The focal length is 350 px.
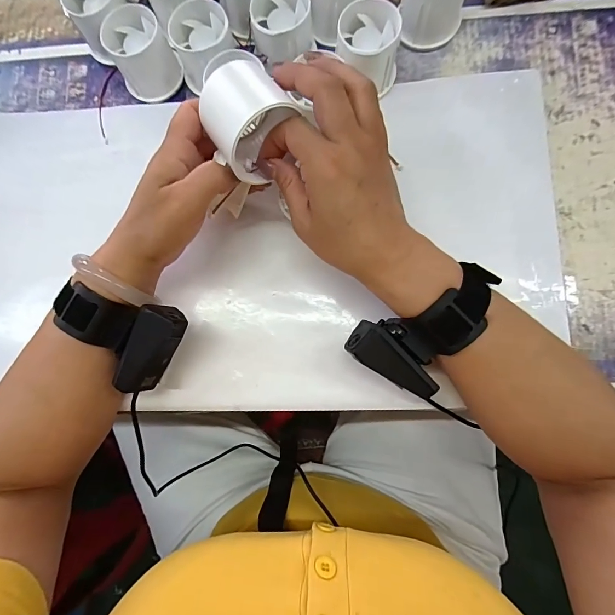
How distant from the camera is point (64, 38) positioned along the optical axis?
37.0 cm

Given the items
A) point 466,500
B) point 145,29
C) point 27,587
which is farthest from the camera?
point 466,500

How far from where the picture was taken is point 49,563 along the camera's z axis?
236 millimetres

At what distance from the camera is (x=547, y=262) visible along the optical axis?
0.303 meters

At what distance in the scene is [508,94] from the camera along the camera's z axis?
32.4cm

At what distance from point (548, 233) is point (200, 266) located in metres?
0.300

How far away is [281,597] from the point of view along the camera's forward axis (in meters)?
0.198

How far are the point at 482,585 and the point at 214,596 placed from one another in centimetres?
15.9

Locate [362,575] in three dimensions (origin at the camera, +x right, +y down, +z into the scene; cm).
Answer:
(3.2, 15.8, 20.6)

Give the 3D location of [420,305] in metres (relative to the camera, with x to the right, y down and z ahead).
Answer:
(0.072, -0.001, 0.231)

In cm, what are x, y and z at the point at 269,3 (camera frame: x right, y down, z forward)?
(-3.3, -26.0, 31.0)

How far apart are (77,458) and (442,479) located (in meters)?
0.354

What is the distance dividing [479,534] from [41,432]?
43.0 cm

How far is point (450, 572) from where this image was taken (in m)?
0.215

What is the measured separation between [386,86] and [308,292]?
0.200 meters

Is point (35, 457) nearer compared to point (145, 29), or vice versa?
point (35, 457)

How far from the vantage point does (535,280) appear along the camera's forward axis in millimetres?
301

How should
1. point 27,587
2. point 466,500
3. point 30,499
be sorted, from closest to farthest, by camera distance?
point 27,587
point 30,499
point 466,500

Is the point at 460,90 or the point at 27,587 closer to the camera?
the point at 27,587

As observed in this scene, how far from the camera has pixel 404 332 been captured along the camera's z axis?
25.1 centimetres

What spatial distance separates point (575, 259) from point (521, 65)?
7.05 inches

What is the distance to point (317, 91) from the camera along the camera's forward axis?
0.737 feet
